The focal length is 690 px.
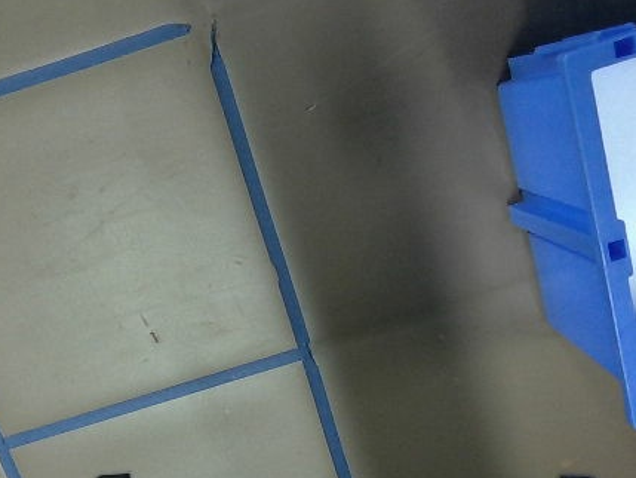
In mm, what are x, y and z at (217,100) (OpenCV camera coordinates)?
(-67, -92, 459)

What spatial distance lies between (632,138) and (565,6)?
0.326ft

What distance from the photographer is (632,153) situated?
19.01 inches

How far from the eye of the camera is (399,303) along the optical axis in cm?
49.5

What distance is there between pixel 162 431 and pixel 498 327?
259mm

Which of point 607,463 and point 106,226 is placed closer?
point 106,226

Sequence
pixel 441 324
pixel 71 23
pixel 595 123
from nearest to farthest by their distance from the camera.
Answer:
pixel 595 123 < pixel 71 23 < pixel 441 324

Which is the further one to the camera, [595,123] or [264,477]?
[264,477]

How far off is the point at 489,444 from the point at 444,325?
0.336ft

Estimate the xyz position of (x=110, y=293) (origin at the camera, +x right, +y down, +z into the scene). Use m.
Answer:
(-0.148, 0.038, 0.478)

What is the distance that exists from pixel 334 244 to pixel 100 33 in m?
0.21

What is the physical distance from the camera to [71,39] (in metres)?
0.45

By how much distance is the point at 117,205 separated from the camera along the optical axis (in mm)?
467

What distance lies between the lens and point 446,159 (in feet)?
1.57

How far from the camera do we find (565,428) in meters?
0.52

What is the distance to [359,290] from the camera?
0.49m

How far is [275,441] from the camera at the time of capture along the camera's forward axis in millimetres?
509

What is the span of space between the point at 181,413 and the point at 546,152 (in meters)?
0.31

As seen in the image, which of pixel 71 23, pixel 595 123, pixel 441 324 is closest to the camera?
pixel 595 123

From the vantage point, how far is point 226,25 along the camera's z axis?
0.45 meters

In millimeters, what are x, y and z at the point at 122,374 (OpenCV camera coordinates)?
(-143, 99, 491)

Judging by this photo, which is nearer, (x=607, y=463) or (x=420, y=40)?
(x=420, y=40)

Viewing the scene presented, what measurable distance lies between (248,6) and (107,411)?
0.993 feet
